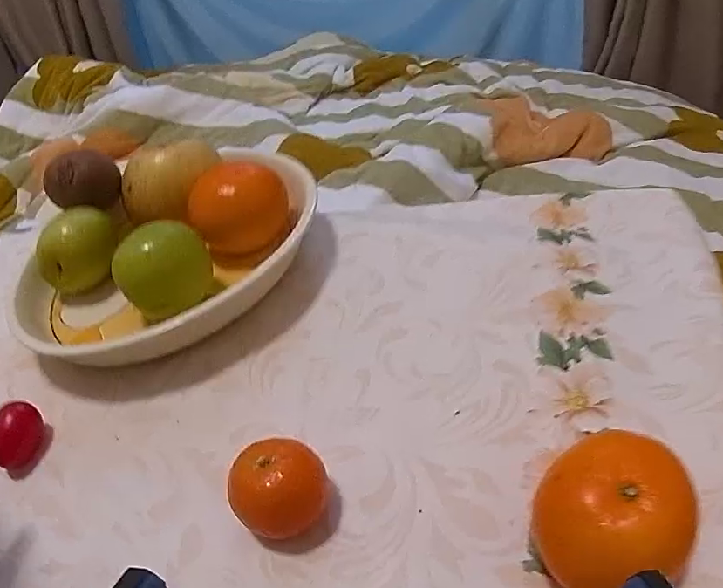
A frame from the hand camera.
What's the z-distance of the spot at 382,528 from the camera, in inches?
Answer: 7.2 inches
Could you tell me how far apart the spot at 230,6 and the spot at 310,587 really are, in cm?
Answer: 164.9 centimeters
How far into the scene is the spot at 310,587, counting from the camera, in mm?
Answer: 168 millimeters
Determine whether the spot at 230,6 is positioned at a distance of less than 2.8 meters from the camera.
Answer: yes
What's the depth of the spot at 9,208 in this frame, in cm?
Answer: 92.3 centimeters
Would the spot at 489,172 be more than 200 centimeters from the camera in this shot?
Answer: no
